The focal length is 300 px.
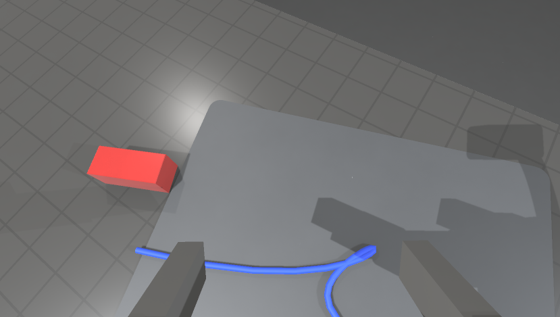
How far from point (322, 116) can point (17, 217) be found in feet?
1.090

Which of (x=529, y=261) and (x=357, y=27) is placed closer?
(x=529, y=261)

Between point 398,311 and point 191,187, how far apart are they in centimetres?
21.6

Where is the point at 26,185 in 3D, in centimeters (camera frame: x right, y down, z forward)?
(-27.2, 2.9, 32.2)

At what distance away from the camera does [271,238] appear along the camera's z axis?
27.5cm

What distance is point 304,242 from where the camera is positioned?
27.1 cm

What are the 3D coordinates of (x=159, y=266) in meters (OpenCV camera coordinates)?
(-0.110, 0.099, 0.274)

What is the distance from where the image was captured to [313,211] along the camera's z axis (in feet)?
0.925

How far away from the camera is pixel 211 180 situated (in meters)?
0.304

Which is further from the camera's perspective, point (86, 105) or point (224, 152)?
point (86, 105)

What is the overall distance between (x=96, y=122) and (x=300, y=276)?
285 mm

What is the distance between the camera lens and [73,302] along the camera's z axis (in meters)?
0.270

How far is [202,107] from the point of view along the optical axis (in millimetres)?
343

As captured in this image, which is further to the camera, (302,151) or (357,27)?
(357,27)

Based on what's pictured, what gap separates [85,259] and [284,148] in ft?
0.716

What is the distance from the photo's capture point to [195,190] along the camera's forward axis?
301 millimetres

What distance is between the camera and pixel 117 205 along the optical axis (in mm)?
303

